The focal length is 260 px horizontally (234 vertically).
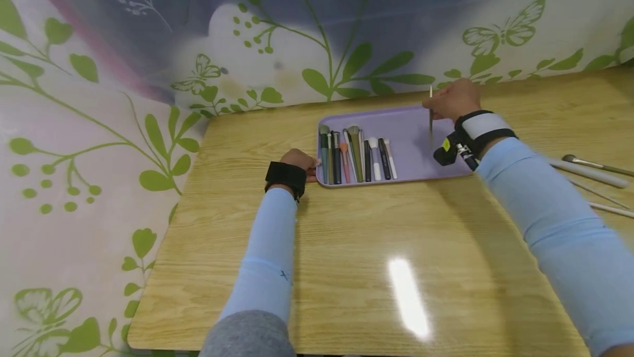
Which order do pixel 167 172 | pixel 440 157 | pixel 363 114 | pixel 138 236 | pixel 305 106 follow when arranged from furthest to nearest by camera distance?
pixel 305 106
pixel 363 114
pixel 167 172
pixel 138 236
pixel 440 157

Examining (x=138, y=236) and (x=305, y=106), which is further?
(x=305, y=106)

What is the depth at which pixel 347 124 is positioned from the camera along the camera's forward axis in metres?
0.600

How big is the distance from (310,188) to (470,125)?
0.993ft

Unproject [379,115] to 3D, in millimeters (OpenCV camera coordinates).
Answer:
(144, -159, 598)

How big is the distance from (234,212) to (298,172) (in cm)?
19.0

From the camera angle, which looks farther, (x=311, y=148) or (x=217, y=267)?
(x=311, y=148)

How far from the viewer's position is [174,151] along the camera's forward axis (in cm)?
57.3

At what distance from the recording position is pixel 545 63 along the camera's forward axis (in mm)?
486

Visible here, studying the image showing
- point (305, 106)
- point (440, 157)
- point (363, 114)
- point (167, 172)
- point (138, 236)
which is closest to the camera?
point (440, 157)

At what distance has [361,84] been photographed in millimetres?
586

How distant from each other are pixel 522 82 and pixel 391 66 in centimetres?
31.7

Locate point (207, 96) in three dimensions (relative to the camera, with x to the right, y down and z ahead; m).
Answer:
(-0.270, -0.225, 0.656)

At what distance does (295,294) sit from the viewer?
410mm

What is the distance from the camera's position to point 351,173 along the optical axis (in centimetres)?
52.8

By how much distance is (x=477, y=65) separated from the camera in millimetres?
504

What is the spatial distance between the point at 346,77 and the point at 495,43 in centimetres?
27.3

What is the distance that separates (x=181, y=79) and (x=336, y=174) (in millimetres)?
403

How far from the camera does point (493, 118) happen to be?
0.340 meters

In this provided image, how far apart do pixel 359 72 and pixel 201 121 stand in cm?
41.2

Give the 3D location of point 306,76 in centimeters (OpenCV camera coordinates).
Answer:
(-2.3, -24.9, 57.8)

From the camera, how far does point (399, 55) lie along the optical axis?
507 millimetres

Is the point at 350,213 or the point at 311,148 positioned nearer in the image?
the point at 350,213
